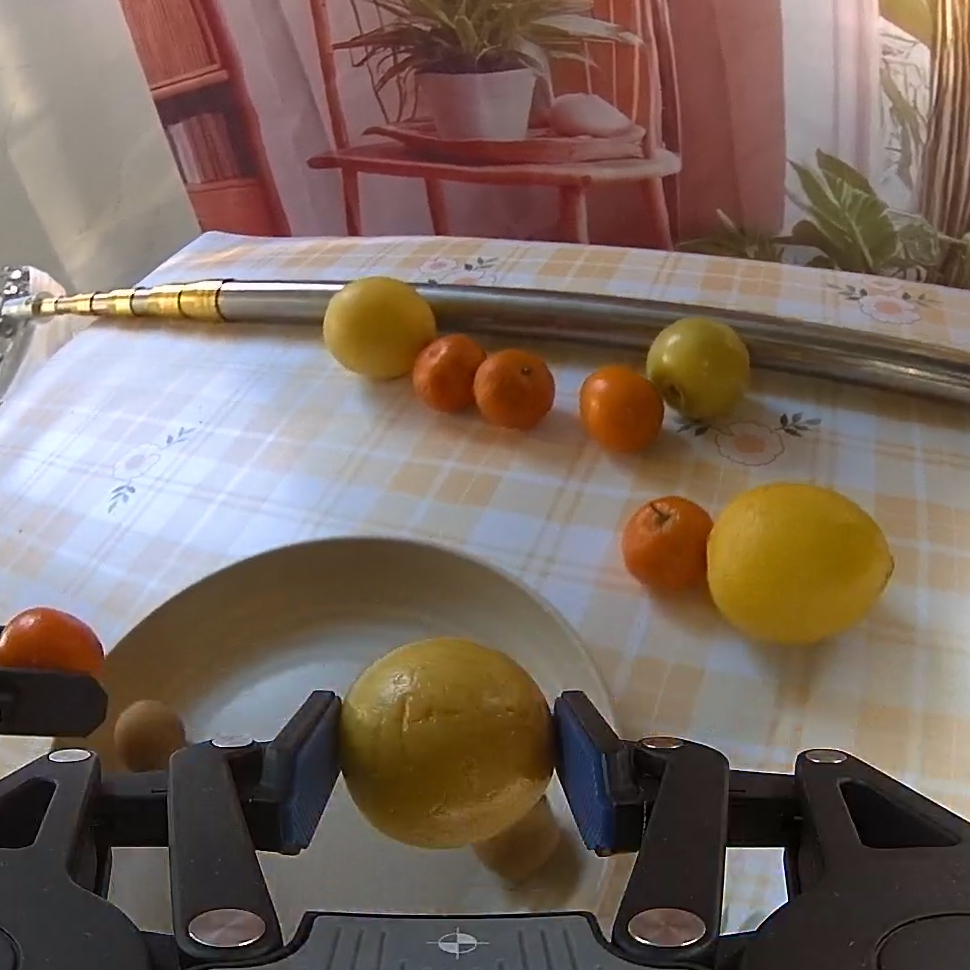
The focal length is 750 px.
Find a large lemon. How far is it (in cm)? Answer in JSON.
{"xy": [446, 749], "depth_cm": 11.8}
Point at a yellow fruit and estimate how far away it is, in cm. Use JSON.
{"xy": [796, 563], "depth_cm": 21.5}
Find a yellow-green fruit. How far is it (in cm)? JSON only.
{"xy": [696, 360], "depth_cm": 30.6}
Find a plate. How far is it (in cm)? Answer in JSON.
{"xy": [285, 622], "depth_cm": 27.7}
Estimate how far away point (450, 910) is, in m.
0.200
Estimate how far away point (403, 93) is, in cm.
74.9
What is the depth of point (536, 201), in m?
0.783
